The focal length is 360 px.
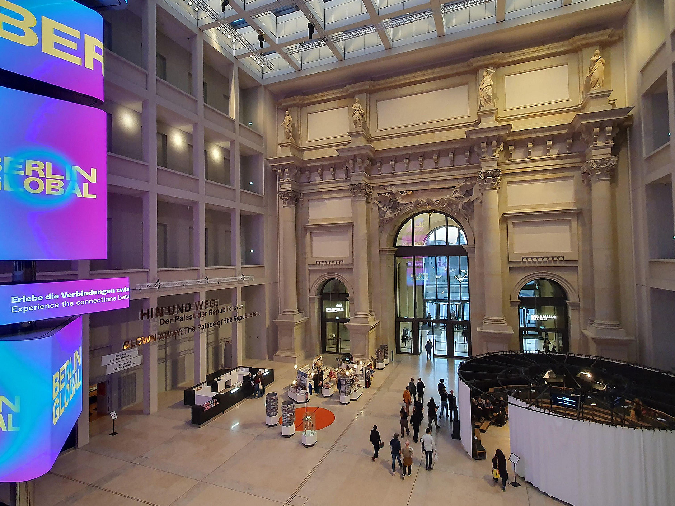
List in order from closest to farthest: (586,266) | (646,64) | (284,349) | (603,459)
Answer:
1. (603,459)
2. (646,64)
3. (586,266)
4. (284,349)

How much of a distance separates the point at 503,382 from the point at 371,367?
7131 millimetres

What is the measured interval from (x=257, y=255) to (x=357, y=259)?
19.4ft

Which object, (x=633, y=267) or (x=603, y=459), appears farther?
(x=633, y=267)

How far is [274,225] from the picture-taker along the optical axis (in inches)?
858

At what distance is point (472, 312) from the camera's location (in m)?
18.5

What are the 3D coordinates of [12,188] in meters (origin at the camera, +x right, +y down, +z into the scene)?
(-6.73, -1.33, 7.48)

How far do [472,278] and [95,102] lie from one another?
17220 millimetres

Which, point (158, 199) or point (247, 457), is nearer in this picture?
point (247, 457)

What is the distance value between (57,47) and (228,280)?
11.0 meters

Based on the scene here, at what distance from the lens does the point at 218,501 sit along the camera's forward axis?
8485 millimetres

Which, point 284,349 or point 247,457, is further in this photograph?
point 284,349

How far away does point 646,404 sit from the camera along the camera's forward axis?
29.0ft

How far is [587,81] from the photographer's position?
1578cm

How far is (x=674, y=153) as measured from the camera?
38.2 feet

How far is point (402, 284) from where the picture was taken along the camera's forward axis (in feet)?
68.4

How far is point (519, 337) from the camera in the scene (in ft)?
58.1

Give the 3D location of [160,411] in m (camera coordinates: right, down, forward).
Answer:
(-6.91, 6.20, 14.05)

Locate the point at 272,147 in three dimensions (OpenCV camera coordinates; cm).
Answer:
(-397, -651, 2210)

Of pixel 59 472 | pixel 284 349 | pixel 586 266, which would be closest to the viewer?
pixel 59 472

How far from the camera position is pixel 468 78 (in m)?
18.6

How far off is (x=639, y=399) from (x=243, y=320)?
55.9ft

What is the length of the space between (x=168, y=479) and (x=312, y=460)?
3.78 meters
